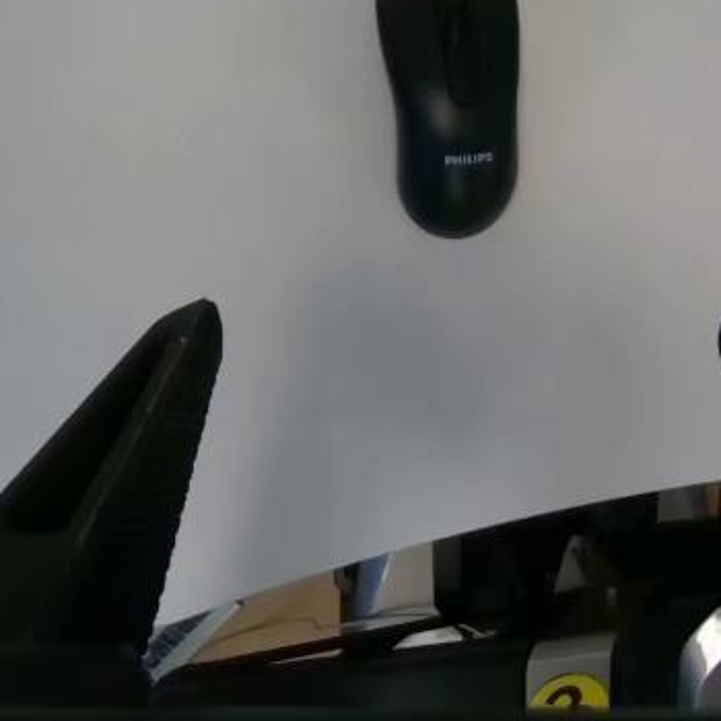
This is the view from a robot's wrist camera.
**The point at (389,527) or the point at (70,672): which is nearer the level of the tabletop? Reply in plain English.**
It's the point at (389,527).

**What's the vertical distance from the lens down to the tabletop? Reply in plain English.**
The camera is at 31.6 centimetres.

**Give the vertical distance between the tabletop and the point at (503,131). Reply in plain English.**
Its height is 3.3 centimetres.

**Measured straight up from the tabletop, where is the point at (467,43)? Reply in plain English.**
Its height is 3.0 centimetres.

